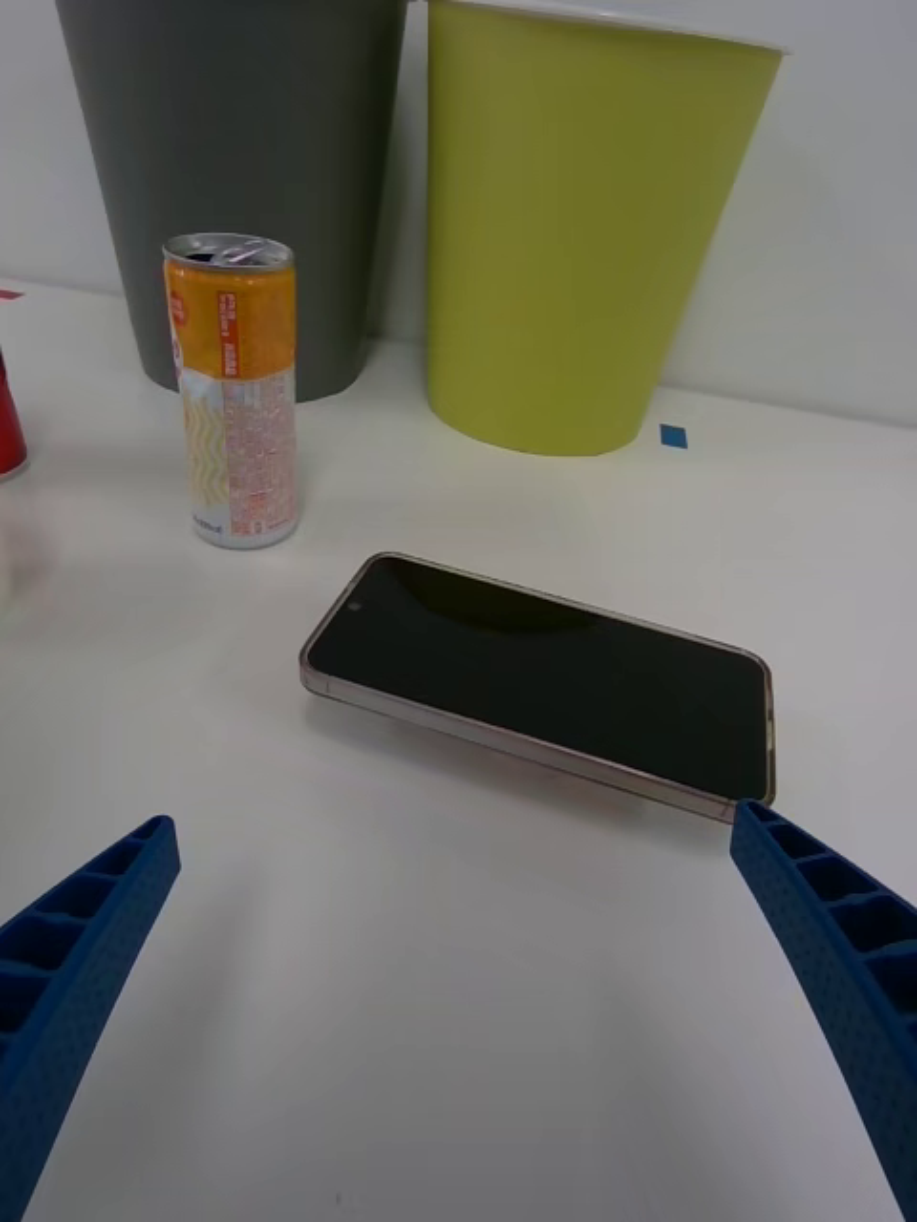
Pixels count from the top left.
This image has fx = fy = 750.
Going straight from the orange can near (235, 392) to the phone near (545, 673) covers 0.176 metres.
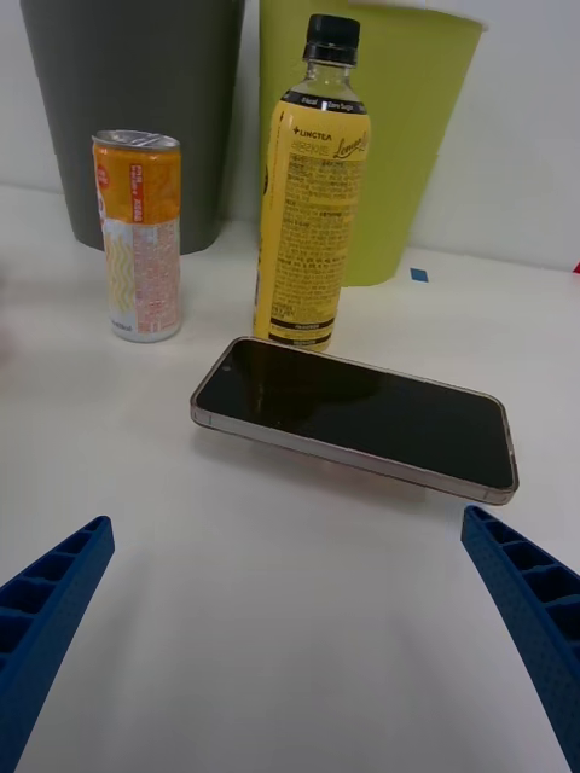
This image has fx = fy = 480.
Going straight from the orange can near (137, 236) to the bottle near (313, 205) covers 0.113 metres.
